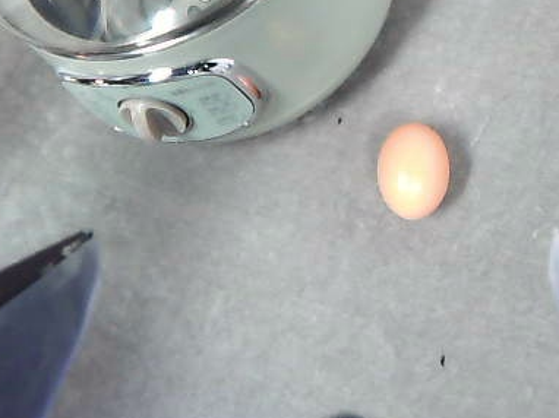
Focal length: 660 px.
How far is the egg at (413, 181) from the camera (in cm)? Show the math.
True span ≈ 5.7 cm
Edge pixels: (413, 123), (413, 219)
Apparent span = 219 − 123 = 96 px
Distance = focal length × true span ÷ apparent span = 660 × 5.7 ÷ 96 = 39.2 cm
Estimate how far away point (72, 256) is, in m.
0.11
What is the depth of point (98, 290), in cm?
44.4
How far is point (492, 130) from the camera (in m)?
0.41
